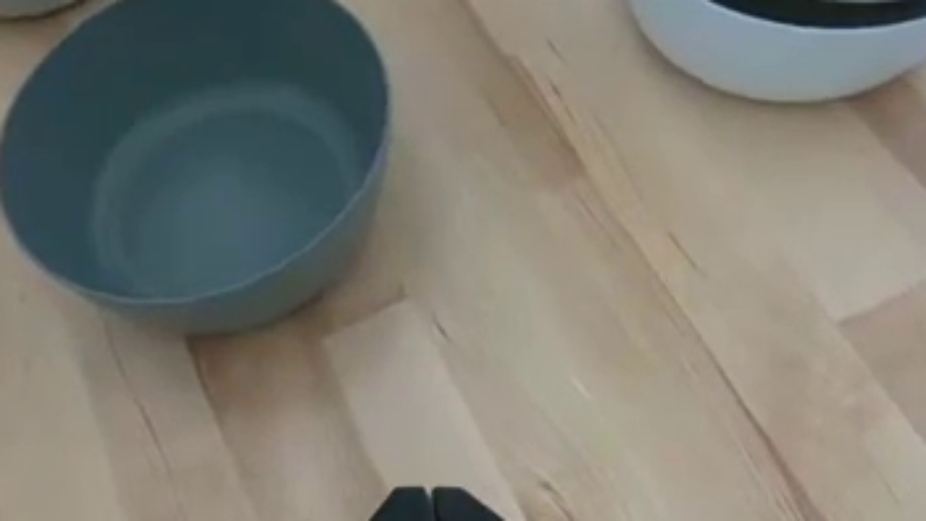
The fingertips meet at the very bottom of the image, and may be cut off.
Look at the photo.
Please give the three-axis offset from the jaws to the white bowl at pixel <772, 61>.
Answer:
Should be 0.148 m right, 0.053 m up and 0.256 m forward.
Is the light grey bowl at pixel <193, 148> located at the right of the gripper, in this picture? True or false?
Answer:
False.
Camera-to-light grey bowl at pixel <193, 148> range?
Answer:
It's about 0.396 m away.
